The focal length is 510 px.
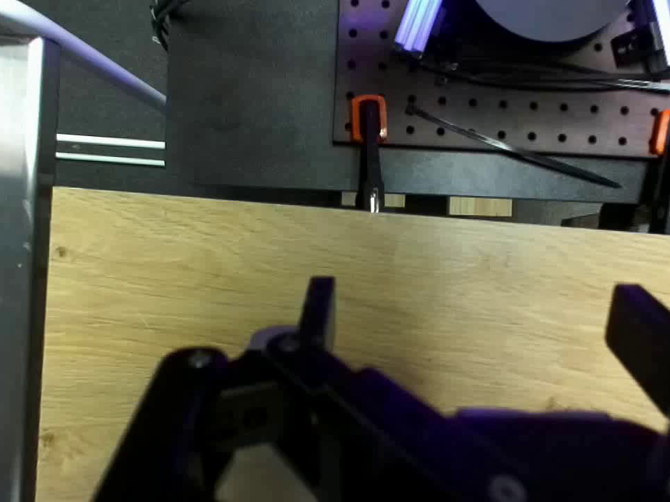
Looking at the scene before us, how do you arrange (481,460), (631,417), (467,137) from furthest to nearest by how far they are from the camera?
(467,137) → (631,417) → (481,460)

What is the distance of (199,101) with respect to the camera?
0.466m

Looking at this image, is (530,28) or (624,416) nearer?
(624,416)

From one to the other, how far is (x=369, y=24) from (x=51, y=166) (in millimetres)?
278

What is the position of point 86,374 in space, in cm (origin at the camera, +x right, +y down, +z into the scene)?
(-16.4, 8.2, 35.0)

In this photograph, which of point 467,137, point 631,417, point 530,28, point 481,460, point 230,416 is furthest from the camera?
point 467,137

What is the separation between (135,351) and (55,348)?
0.053 meters

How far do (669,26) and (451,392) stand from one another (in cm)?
34.5

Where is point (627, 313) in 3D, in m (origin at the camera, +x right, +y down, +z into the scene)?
(0.085, 0.018, 0.143)

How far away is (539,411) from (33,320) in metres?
0.349

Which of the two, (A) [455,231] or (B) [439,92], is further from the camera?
(B) [439,92]

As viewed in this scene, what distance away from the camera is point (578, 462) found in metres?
0.083

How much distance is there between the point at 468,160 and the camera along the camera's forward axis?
447 millimetres

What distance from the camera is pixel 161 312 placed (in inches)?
13.67

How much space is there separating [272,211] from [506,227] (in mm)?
157

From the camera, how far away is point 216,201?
34.6 centimetres

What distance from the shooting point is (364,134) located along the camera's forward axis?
0.443 meters

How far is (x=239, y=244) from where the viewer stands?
0.345 meters

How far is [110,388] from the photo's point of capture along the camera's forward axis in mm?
349

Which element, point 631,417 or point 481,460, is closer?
point 481,460

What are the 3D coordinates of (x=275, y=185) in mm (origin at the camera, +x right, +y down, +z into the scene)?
(-53, -59, 464)

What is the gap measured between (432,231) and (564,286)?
0.318ft

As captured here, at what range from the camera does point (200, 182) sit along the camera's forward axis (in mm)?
468
